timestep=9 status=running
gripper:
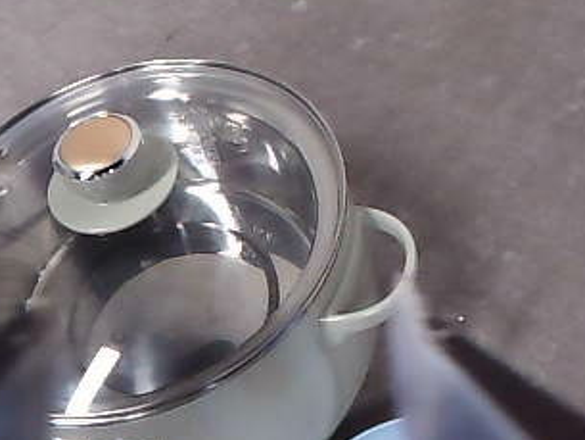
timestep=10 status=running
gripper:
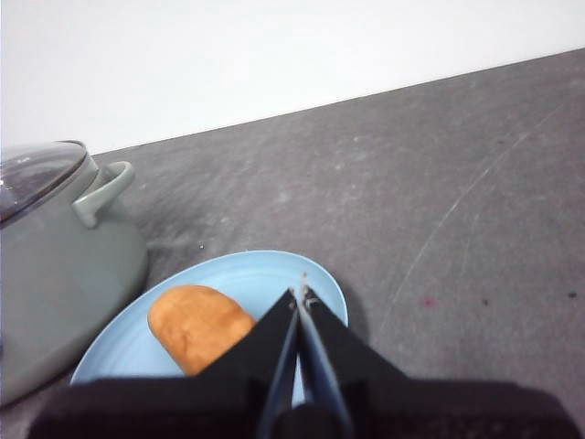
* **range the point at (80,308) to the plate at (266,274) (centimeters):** 15
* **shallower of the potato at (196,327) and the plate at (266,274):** potato
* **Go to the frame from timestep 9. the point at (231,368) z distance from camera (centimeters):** 39
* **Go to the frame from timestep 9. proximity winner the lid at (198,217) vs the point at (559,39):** lid at (198,217)
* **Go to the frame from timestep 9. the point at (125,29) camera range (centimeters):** 79
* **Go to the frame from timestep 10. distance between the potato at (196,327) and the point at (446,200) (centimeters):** 26
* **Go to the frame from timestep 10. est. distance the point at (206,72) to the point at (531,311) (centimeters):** 70
